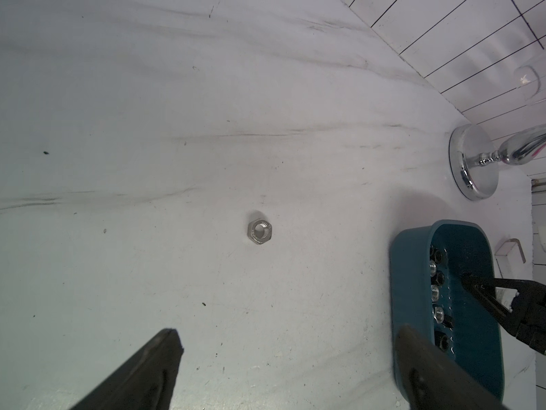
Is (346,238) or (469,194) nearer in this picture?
(346,238)

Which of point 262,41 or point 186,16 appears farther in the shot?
point 262,41

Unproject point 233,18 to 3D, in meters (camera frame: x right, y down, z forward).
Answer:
(-0.045, -0.203, 0.269)

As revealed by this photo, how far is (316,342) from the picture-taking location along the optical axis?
0.27 metres

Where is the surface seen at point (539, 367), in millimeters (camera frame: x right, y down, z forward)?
(595, 338, 492)

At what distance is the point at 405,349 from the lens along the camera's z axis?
87mm

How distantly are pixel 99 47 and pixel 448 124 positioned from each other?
1.856 ft

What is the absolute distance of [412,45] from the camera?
0.39 m

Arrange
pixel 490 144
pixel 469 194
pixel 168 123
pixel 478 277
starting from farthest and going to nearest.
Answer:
pixel 490 144, pixel 469 194, pixel 478 277, pixel 168 123

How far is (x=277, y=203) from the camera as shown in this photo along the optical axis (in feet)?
0.87

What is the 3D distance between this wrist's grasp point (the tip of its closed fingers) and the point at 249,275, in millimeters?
147

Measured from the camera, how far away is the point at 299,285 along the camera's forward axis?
264 millimetres

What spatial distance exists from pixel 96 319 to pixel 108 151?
4.99 inches

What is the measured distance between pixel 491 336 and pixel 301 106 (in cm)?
40.7

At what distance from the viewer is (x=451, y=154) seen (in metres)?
0.44

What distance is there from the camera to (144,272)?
0.20 meters

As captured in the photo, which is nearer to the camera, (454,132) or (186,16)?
(186,16)

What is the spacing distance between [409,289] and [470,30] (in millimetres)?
388

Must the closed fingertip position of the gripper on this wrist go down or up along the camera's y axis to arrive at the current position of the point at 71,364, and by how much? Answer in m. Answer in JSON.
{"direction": "down", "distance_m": 0.059}

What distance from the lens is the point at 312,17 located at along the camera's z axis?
12.77 inches

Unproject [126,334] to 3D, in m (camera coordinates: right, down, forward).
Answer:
(-0.118, 0.098, 0.189)

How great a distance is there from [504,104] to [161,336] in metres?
0.66

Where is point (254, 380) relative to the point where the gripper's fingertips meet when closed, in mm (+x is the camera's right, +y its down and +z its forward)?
(-21, 113, 134)

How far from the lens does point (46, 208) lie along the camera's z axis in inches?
6.98

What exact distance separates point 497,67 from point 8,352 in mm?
690

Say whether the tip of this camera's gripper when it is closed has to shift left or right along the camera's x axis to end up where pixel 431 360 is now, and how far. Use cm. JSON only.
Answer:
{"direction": "right", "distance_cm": 5.0}

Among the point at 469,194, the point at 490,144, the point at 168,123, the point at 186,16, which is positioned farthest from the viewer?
the point at 490,144
